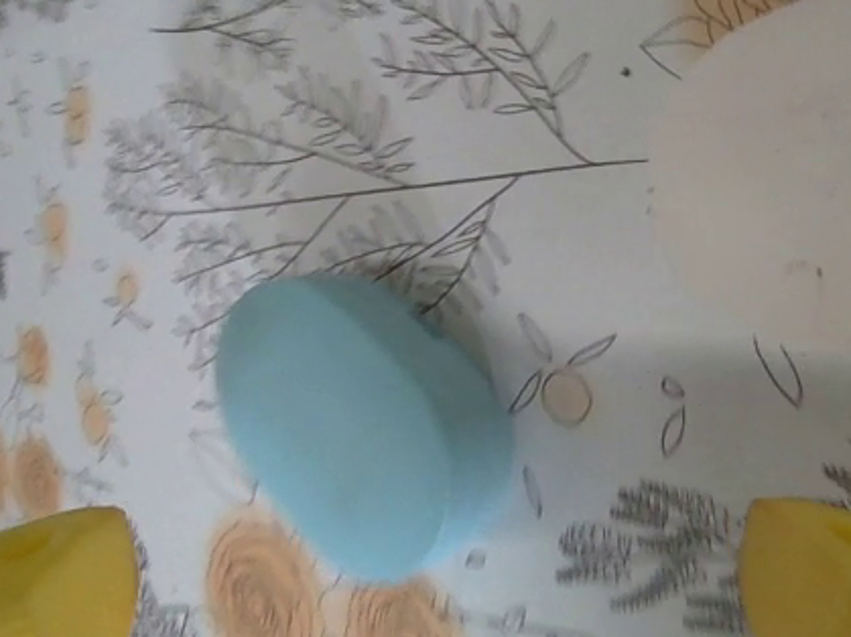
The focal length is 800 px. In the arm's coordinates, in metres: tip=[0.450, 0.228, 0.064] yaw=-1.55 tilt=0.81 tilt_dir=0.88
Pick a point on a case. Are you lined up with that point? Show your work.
Case: pixel (364, 422)
Going straight down, the gripper lands at: (611, 469)
Gap right in the picture ≈ -0.030 m
Gap up in the picture ≈ 0.009 m
Picture right, in the arm's axes = (cos(yaw), sin(yaw)) = (cos(-1.55), sin(-1.55)) = (0.021, -1.000)
Picture up, in the arm's axes = (-sin(yaw), cos(yaw)) = (1.000, 0.021)
Move = gap right × picture right + gap up × picture up = -0.030 × (0.021, -1.000) + 0.009 × (1.000, 0.021) = (0.008, 0.030) m
Target = tip + move = (0.450, 0.228) + (0.008, 0.030) = (0.458, 0.258) m
Distance to move = √(0.008² + 0.030²) = 0.031 m
Lined up (within 0.02 m)? 0.031 ≥ 0.02, so no
